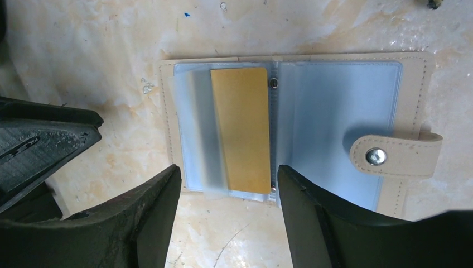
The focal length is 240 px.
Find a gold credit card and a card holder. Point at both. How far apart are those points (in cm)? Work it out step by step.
Gold credit card: pixel (241, 128), depth ≈ 15.9 cm
Card holder: pixel (334, 112), depth ≈ 14.2 cm
Offset across the image ≈ 5.6 cm
Depth offset = 15.9 - 14.2 = 1.7 cm
Straight-line distance = √(offset across the image² + depth offset²) = √(5.6² + 1.7²) = 5.9 cm
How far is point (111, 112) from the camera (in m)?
0.20
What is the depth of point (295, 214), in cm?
11.0
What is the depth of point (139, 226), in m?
0.08
